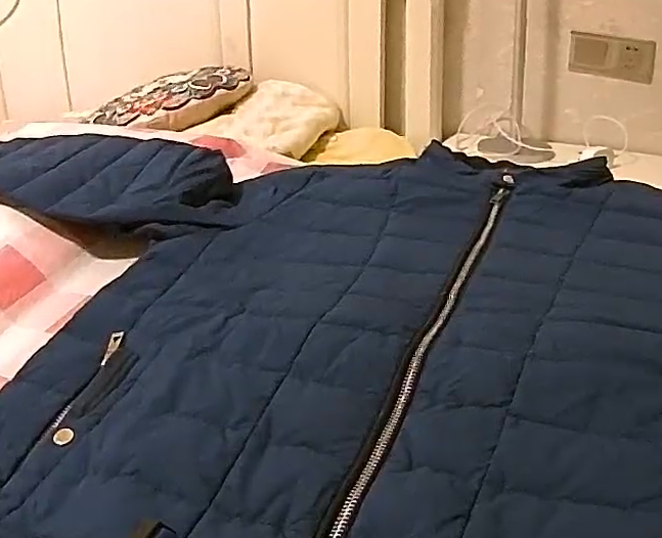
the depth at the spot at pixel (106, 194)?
58.8 centimetres
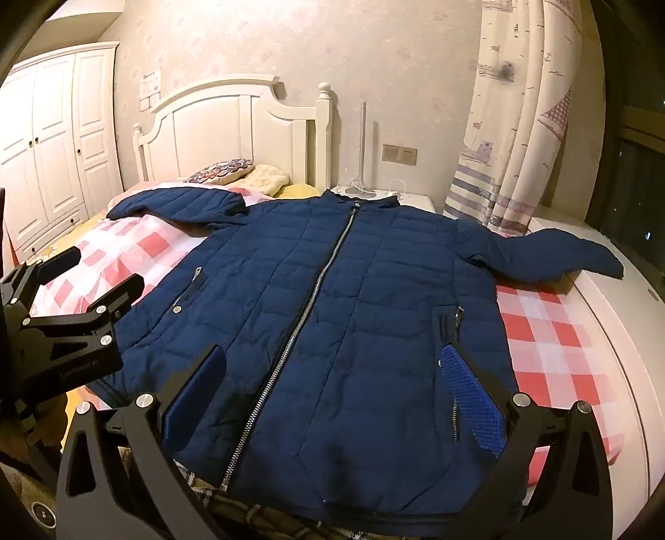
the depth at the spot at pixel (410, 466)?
15.7 centimetres
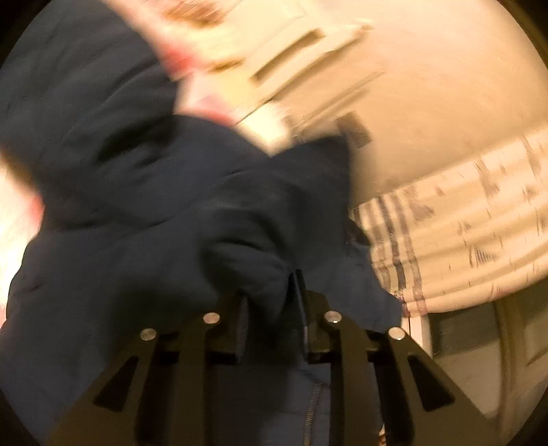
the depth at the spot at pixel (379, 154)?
90.6 centimetres
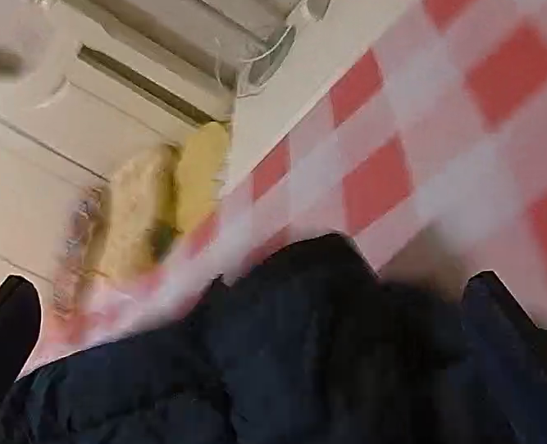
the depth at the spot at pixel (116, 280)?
104.8 centimetres
